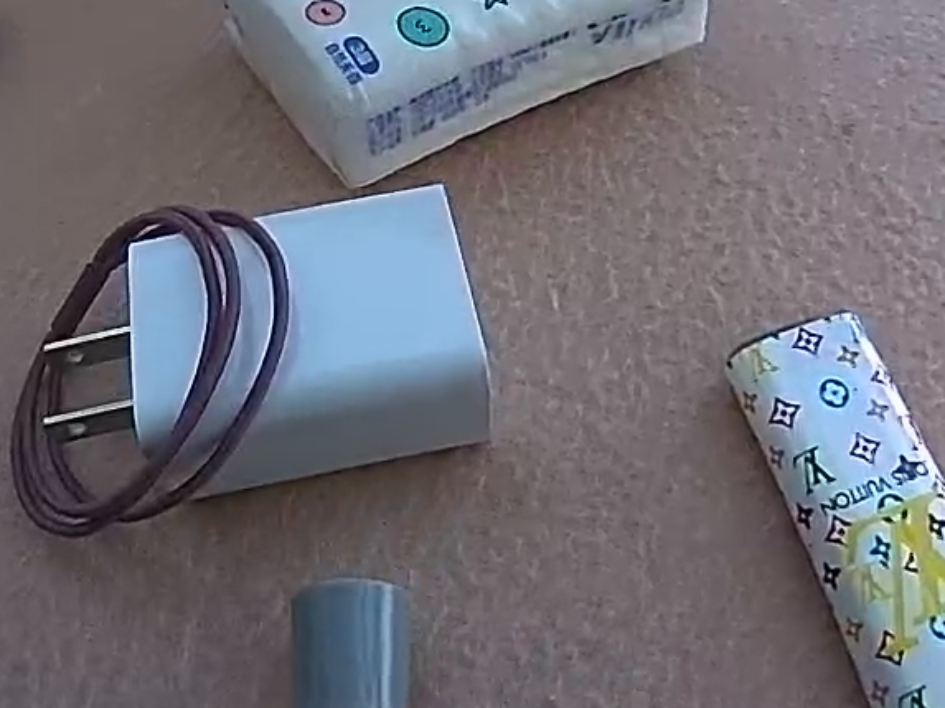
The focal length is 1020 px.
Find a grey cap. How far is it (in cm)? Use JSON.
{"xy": [355, 639], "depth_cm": 12.0}
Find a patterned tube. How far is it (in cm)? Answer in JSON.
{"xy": [932, 647], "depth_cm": 11.3}
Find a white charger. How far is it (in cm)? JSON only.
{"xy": [383, 372], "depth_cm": 12.7}
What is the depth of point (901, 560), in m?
0.118
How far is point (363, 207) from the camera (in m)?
0.138
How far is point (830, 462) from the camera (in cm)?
12.5
